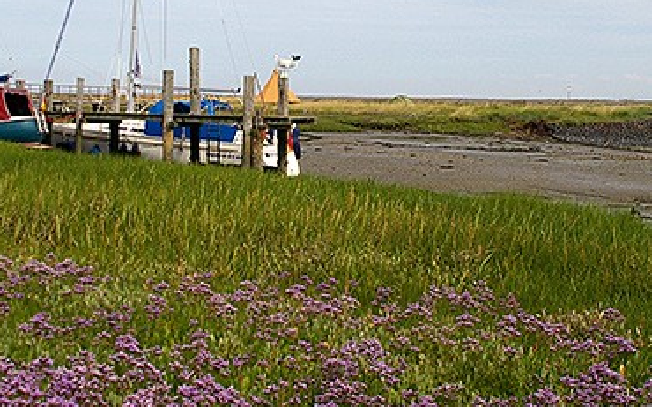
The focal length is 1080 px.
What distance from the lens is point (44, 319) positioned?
705cm

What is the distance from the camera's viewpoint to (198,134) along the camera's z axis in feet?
105

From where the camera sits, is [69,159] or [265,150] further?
[265,150]

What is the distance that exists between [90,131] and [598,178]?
1922 cm

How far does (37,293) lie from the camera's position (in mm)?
8642

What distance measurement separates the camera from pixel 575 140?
261ft

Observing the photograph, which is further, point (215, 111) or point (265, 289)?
point (215, 111)

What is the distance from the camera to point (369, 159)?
50223 millimetres

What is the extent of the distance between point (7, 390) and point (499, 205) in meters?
12.2

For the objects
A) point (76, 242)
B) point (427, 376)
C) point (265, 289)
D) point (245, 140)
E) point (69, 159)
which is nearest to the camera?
point (427, 376)

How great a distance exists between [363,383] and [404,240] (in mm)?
7098

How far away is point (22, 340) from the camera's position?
6.85m

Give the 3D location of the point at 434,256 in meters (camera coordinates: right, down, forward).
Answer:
(1.22, 0.59, 12.42)

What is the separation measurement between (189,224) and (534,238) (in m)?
4.28

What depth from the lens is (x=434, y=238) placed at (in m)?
13.3

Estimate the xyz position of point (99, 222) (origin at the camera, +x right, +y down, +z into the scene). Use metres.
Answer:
(-2.75, 0.24, 13.03)

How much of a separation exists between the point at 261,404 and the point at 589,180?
36106 millimetres

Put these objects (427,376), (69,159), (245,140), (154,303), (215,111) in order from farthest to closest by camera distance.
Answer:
(215,111) → (245,140) → (69,159) → (154,303) → (427,376)

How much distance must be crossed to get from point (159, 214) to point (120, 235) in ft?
3.94

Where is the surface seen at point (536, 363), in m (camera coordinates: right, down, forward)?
(1.45, 1.10, 7.67)

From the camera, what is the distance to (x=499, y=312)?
9930mm

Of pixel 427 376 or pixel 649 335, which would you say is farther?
pixel 649 335

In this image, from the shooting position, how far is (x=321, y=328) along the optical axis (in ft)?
27.5
